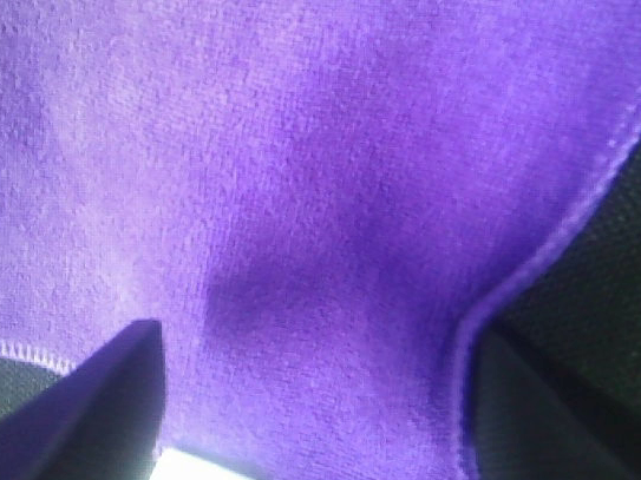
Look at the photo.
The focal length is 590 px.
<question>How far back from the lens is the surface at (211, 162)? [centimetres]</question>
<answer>12.3</answer>
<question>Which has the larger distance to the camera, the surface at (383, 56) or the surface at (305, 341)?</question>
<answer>surface at (305, 341)</answer>
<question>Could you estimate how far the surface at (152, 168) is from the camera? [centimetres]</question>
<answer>13.0</answer>
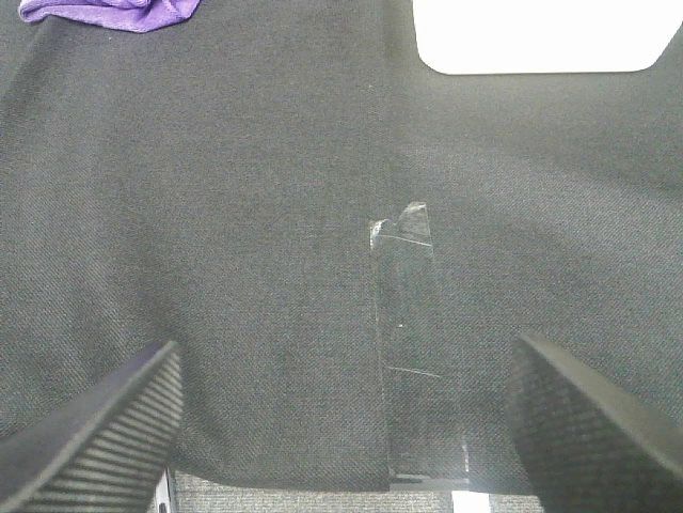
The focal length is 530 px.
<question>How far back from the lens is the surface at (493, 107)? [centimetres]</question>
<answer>45.6</answer>
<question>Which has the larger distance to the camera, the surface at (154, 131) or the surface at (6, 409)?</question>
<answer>surface at (154, 131)</answer>
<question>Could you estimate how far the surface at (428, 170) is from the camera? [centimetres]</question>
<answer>42.0</answer>
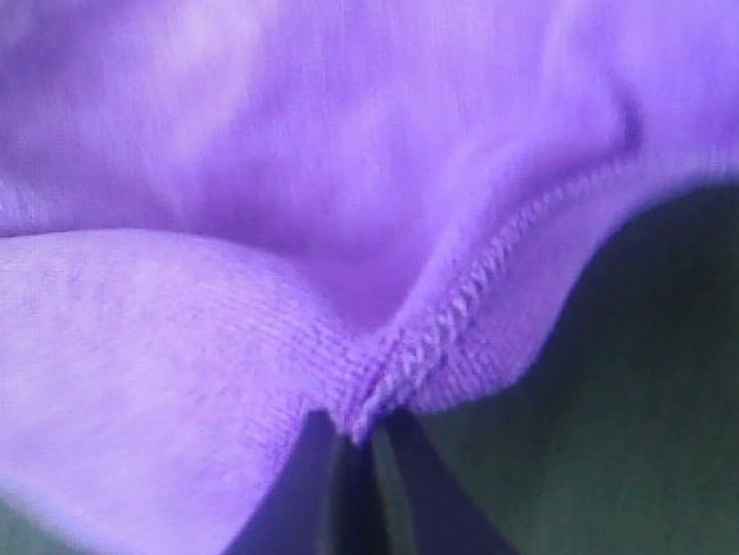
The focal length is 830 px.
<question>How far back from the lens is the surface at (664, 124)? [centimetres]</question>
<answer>20.5</answer>
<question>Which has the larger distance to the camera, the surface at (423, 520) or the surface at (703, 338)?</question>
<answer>surface at (703, 338)</answer>
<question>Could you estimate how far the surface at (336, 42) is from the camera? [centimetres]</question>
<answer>22.6</answer>
